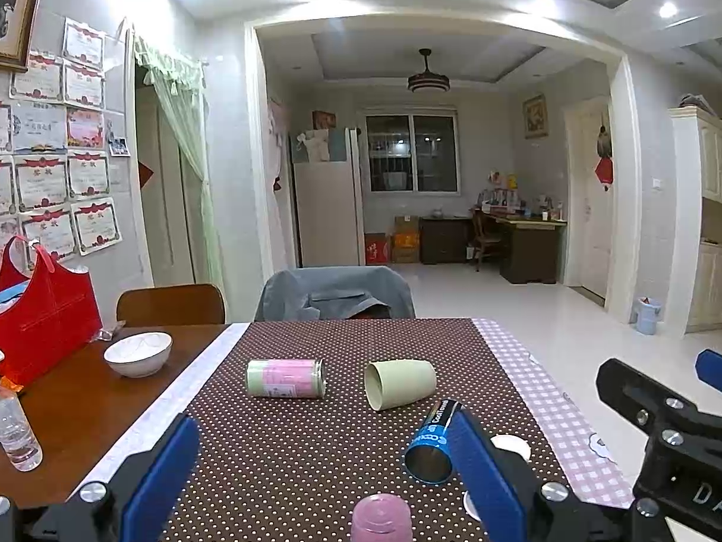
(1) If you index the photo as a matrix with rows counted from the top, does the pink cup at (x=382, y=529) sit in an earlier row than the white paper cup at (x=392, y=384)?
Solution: no
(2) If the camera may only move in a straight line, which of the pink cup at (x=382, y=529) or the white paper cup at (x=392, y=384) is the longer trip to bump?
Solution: the white paper cup
